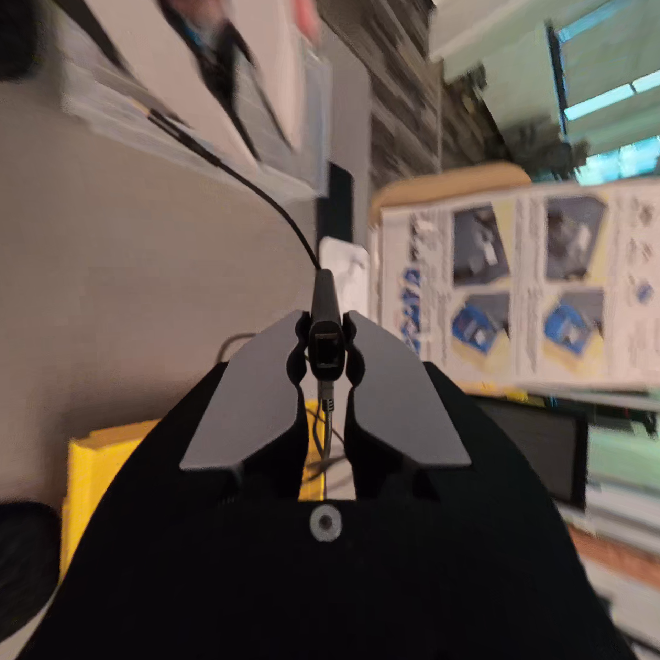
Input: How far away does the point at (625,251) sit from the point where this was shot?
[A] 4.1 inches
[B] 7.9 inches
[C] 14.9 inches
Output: [C] 14.9 inches
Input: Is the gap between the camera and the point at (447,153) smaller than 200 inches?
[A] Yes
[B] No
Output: [A] Yes
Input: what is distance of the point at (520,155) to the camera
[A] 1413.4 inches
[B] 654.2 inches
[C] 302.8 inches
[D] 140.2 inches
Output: [D] 140.2 inches
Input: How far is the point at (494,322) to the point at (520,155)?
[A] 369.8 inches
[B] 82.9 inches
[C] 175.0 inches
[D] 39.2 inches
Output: [C] 175.0 inches
